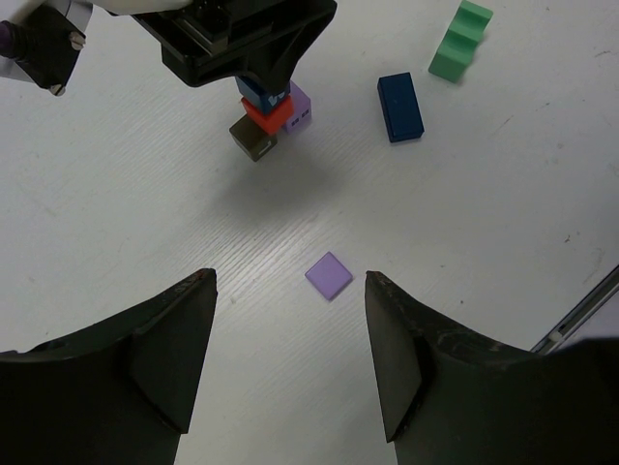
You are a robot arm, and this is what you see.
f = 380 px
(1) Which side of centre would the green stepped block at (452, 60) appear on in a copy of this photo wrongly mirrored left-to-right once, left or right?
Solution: Left.
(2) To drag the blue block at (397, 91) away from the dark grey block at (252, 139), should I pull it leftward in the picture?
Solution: No.
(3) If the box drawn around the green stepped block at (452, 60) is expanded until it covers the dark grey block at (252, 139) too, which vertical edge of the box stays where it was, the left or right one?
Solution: Right.
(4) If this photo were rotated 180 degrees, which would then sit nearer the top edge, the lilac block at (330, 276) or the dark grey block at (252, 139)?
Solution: The lilac block.
